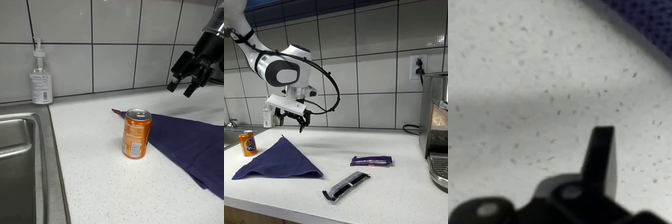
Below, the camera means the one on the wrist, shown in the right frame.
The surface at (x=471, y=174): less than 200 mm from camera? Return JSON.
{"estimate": false}
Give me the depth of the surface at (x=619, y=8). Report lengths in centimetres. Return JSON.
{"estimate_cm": 21.0}
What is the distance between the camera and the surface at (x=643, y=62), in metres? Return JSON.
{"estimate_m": 0.247}
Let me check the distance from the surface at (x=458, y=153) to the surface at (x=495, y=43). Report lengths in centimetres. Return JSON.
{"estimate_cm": 6.3}
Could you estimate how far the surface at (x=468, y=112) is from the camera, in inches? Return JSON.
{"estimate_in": 9.5}
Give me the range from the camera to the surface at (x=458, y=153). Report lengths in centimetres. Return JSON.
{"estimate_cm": 25.4}
